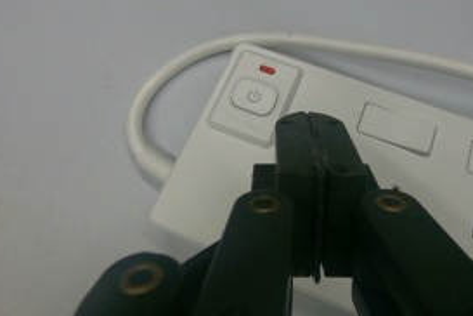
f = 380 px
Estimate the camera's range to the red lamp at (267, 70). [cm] Approx. 16.2 cm
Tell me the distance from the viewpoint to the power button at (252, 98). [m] Approx. 0.157 m
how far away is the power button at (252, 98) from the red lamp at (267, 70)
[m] Approx. 0.015 m
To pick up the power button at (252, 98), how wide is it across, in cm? Approx. 1.4 cm
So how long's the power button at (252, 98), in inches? Approx. 0.8 in
